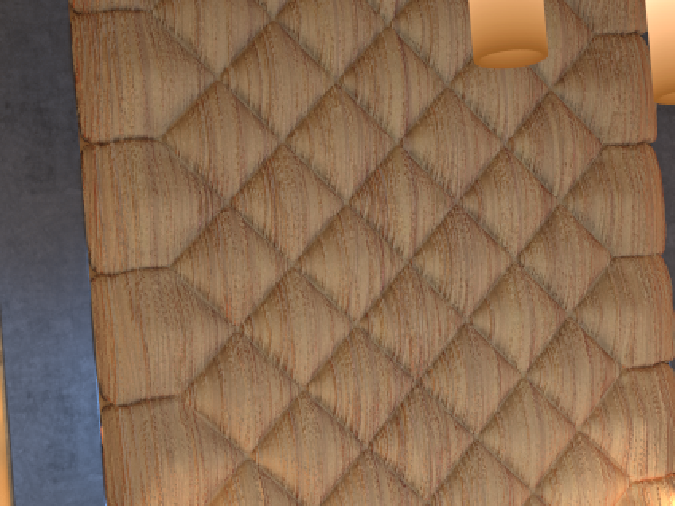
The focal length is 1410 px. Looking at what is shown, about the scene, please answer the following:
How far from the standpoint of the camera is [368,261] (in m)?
3.38

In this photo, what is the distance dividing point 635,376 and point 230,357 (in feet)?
3.56

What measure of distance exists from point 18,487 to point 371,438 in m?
0.82

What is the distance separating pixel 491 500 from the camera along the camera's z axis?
11.1 feet

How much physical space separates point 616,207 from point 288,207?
0.89 m

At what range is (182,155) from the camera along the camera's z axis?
329 centimetres

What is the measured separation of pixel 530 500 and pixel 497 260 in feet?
1.99

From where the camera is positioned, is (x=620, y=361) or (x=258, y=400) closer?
(x=258, y=400)

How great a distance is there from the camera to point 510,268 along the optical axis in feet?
11.6

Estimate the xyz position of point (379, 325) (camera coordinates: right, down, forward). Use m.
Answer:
(0.10, 0.17, 3.38)

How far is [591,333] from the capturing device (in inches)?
142

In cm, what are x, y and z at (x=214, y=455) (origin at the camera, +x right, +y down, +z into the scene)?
(-28, 46, 319)

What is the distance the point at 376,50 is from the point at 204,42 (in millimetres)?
427

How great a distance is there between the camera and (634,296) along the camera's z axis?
3.62m

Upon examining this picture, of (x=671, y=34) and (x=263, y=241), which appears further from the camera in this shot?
(x=263, y=241)

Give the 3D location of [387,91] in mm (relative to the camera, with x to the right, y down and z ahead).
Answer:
(123, -386, 3468)

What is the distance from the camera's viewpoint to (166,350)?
10.4ft

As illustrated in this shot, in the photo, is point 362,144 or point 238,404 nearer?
point 238,404

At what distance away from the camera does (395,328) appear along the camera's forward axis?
11.1ft

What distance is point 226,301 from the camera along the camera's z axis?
326 centimetres

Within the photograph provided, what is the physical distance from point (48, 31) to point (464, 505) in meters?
1.45

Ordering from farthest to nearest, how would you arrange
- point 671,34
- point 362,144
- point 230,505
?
1. point 362,144
2. point 230,505
3. point 671,34

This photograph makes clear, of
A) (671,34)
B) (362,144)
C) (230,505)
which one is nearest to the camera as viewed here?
(671,34)
